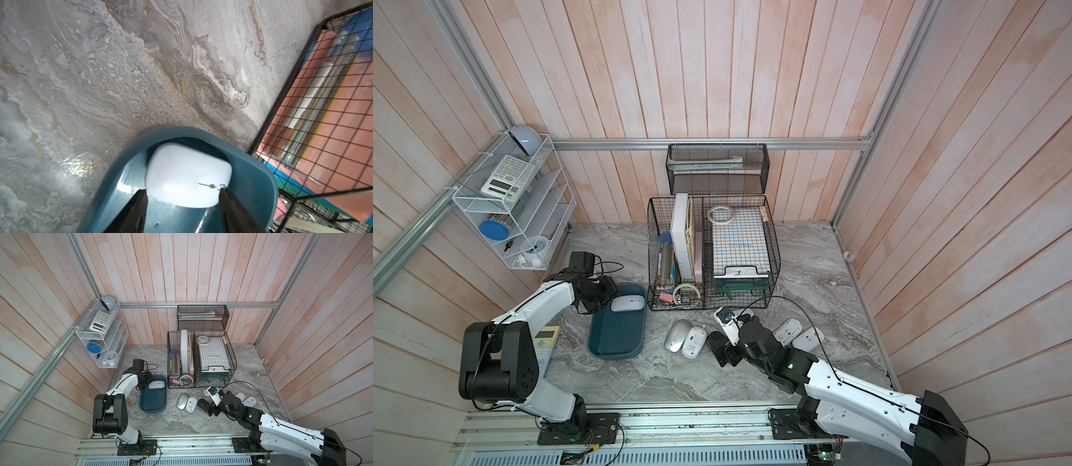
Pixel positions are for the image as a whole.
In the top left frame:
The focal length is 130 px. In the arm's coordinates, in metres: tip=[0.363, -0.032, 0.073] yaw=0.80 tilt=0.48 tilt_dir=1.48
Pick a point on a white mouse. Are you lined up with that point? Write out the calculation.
White mouse: at (187, 177)
Spot straight below the gripper: (169, 167)
Gap right in the image ≈ 0.018 m
Gap up in the image ≈ -0.013 m
Image right, in the arm's axes = (cos(yaw), sin(yaw)) = (cos(0.80), sin(0.80)) = (0.697, 0.717)
Image up, in the arm's axes = (-sin(yaw), cos(yaw)) = (-0.717, 0.697)
Move = gap right × image right + gap up × image up = 0.018 × (0.697, 0.717) + (-0.013) × (-0.717, 0.697) = (0.022, 0.004) m
Target = tip + move = (0.363, -0.032) + (0.022, 0.004) = (0.385, -0.028) m
Length of the move = √(0.022² + 0.004²) = 0.022 m
Lined up (within 0.02 m)? 0.022 ≥ 0.02, so no
